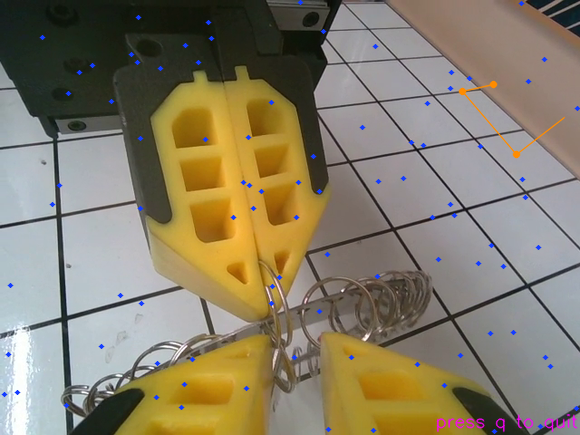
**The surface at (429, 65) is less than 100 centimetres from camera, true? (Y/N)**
Y

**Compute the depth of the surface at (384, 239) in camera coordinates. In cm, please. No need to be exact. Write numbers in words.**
thirty-six centimetres

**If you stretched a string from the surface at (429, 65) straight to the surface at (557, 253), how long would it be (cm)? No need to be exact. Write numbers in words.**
thirty-six centimetres

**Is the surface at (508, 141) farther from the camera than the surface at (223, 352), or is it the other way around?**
the surface at (508, 141)

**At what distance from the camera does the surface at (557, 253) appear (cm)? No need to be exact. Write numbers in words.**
thirty-eight centimetres

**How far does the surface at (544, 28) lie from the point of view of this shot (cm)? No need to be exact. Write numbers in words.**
fifty centimetres

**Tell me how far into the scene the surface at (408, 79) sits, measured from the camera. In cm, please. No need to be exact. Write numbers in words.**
fifty-five centimetres

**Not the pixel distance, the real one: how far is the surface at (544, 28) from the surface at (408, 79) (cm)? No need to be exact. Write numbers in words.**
nineteen centimetres

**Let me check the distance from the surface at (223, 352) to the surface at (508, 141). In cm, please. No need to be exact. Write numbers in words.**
fifty-four centimetres

